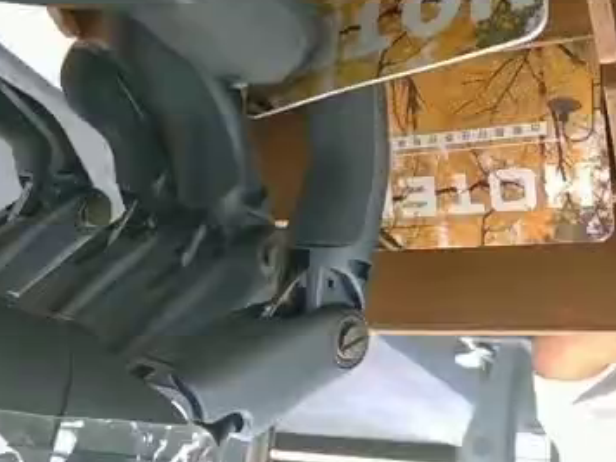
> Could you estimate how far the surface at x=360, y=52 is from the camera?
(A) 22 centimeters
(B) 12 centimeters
B
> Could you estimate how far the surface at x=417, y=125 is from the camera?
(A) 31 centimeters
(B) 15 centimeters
B
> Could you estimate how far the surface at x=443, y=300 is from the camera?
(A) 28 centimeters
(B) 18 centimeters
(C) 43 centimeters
B
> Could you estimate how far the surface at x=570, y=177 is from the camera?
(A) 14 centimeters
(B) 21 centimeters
A
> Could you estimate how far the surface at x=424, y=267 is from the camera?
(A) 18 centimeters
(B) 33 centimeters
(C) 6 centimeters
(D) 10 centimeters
A
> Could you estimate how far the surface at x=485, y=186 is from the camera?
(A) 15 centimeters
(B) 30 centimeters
A
